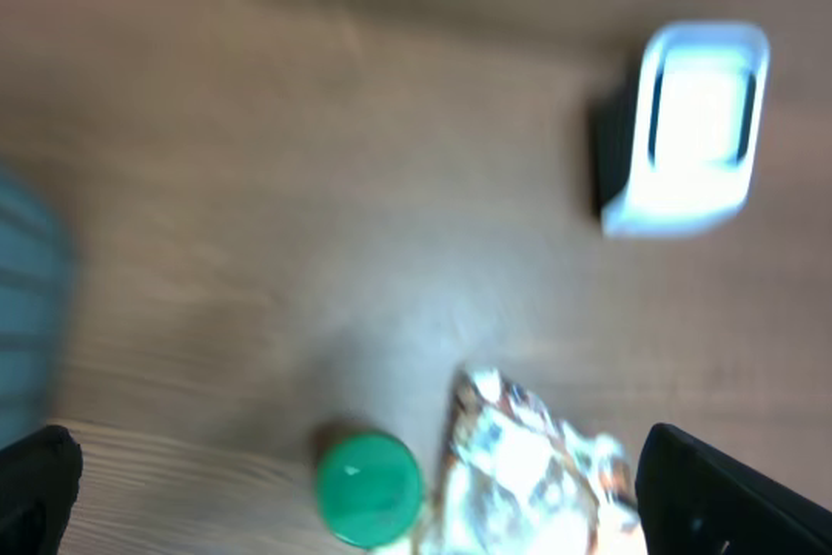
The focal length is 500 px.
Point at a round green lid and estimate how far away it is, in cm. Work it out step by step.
Pixel: (367, 480)
Opposite edges: (322, 514), (417, 466)
Apparent size = sqrt((417 - 322)^2 + (514 - 466)^2) = 106 px
Physical size ≈ 6.3 cm
Distance = focal length * physical size / apparent size = 500 * 6.3 / 106 = 29.7 cm
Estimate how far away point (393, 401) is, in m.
0.38
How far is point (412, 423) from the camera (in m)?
0.38
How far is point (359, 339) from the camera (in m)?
0.39
